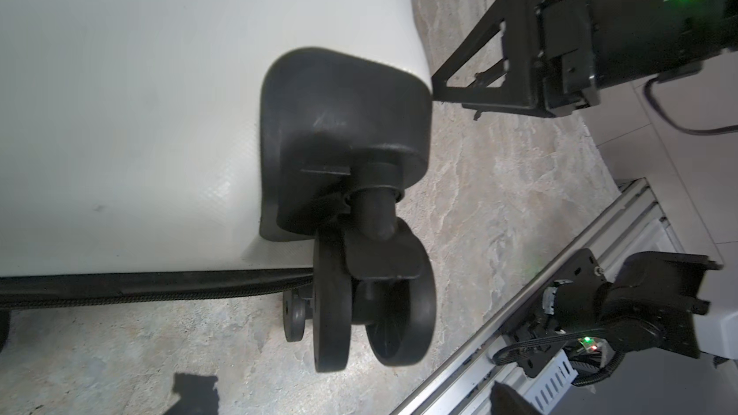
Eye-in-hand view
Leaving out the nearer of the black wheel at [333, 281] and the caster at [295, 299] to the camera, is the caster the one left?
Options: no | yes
yes
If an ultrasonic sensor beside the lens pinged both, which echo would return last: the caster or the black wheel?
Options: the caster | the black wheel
the caster
